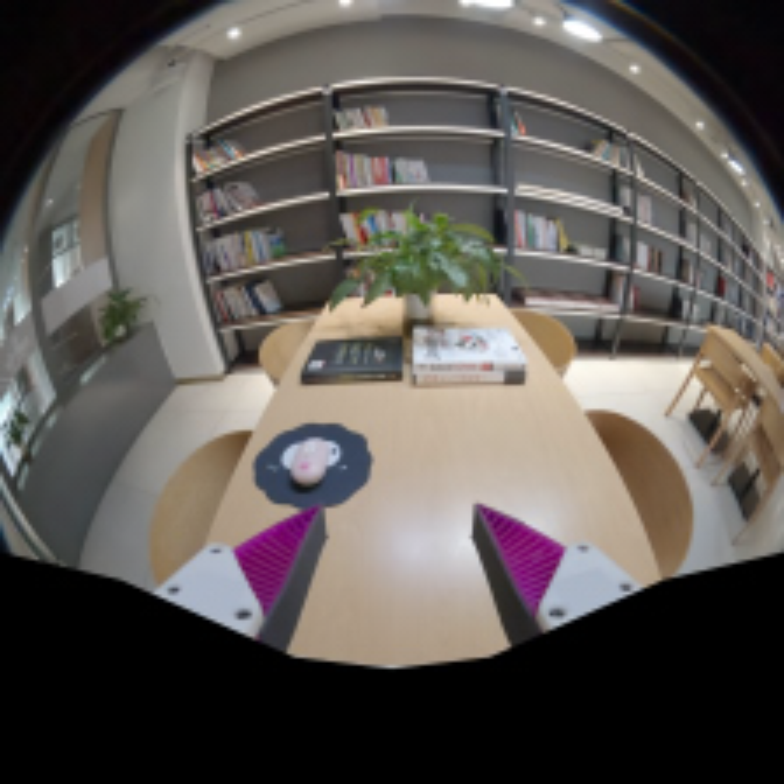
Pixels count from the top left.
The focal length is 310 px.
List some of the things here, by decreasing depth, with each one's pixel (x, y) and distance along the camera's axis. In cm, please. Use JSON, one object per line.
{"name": "white book", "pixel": [267, 295], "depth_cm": 214.3}
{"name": "wooden chair", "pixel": [278, 348], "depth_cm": 105.4}
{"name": "wooden chair", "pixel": [554, 341], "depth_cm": 97.7}
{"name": "black book", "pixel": [369, 358], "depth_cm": 74.5}
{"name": "white book", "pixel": [435, 348], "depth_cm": 72.6}
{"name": "green potted plant", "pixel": [418, 260], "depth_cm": 71.3}
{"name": "wooden chair", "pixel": [187, 505], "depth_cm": 50.4}
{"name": "dark round placemat", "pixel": [351, 470], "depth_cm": 49.9}
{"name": "pink computer mouse", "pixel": [309, 460], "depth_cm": 47.4}

